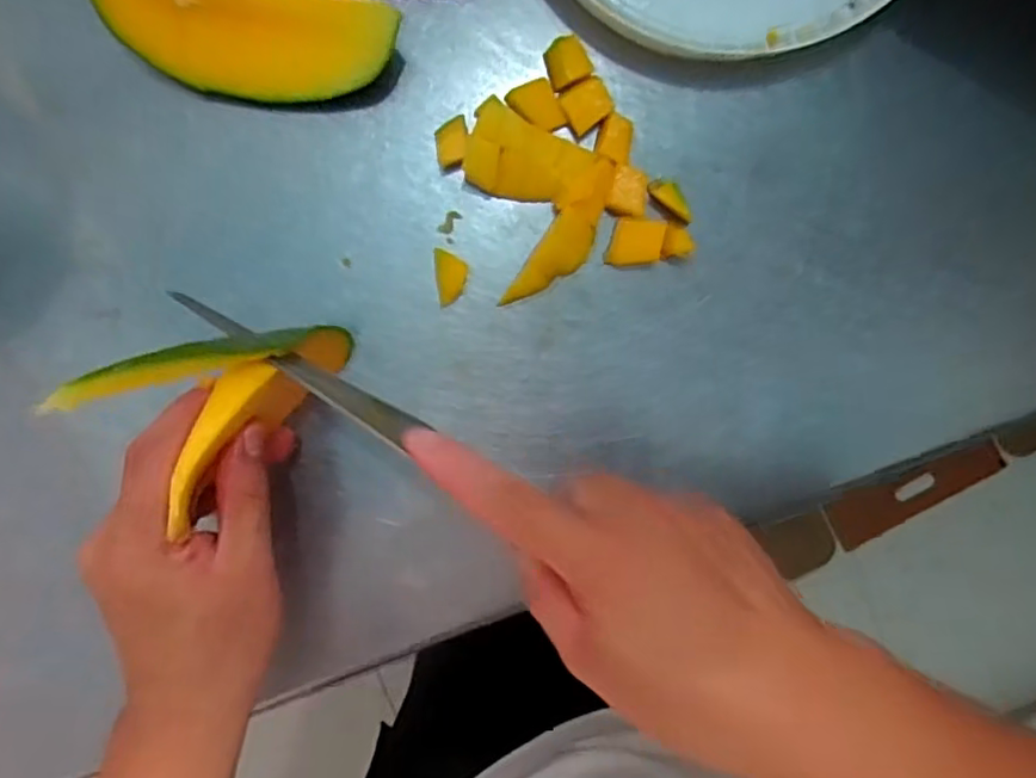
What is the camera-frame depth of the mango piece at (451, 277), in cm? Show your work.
Edge pixels: (440, 248), (444, 307)
Physical size parallel to the image plane ~ 2.8 cm
Size in pixels = sqrt((444 - 440)**2 + (307 - 248)**2) = 59 px
Focal length ~ 730 px
Depth = focal length * physical size / size in pixels = 730 * 2.8 / 59 = 34.6 cm
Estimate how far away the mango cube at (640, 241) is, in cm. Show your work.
Edge pixels: (610, 242), (664, 242)
Physical size parallel to the image plane ~ 2.5 cm
Size in pixels = 664 - 610 = 54 px
Depth = focal length * physical size / size in pixels = 730 * 2.5 / 54 = 33.8 cm
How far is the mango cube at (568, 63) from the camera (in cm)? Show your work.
Edge pixels: (555, 38), (576, 83)
Physical size parallel to the image plane ~ 2.3 cm
Size in pixels = sqrt((576 - 555)**2 + (83 - 38)**2) = 50 px
Depth = focal length * physical size / size in pixels = 730 * 2.3 / 50 = 33.6 cm
